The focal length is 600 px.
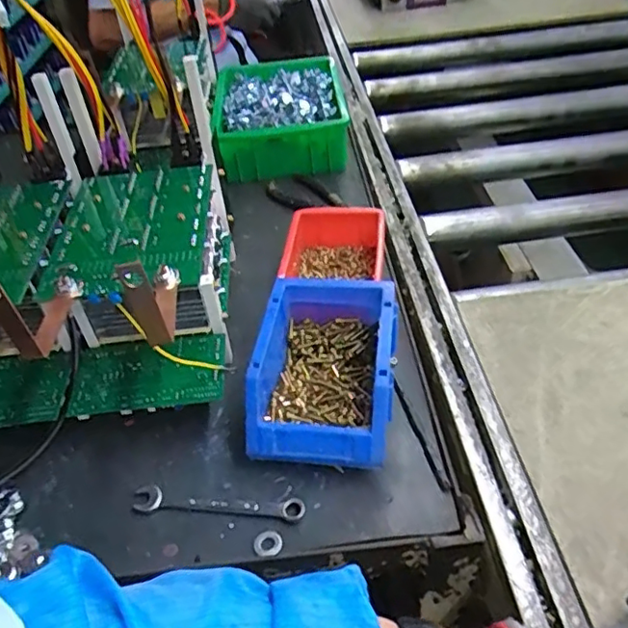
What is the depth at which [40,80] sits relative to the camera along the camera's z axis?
53.4cm

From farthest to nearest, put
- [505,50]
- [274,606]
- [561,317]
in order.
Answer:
[505,50], [561,317], [274,606]

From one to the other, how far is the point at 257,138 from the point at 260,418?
42.5 cm

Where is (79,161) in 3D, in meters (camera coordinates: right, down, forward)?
(-0.230, -0.149, 0.585)

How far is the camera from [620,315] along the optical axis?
0.576 metres

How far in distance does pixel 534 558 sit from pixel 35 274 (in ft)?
1.398

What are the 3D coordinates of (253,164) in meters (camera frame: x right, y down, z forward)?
(-0.078, -0.193, 0.770)

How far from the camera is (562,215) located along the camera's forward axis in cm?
73.5

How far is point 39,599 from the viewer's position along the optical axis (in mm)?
244

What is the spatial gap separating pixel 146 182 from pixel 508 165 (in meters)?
0.540

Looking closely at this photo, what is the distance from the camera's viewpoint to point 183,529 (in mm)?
440

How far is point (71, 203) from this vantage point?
0.545m

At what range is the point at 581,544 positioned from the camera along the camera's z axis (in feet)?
1.370

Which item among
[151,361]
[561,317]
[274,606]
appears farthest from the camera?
[561,317]

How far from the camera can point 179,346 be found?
0.518 metres

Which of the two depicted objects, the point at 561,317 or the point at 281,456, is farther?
the point at 561,317

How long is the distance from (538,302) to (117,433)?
0.416 m

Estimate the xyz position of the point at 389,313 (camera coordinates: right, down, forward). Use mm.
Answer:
(61, 0, 485)

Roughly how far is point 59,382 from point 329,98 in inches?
20.43

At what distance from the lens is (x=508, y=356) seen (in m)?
0.549

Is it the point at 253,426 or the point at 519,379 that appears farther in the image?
the point at 519,379

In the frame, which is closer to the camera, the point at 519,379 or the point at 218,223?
the point at 519,379

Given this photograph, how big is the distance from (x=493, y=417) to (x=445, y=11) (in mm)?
1094
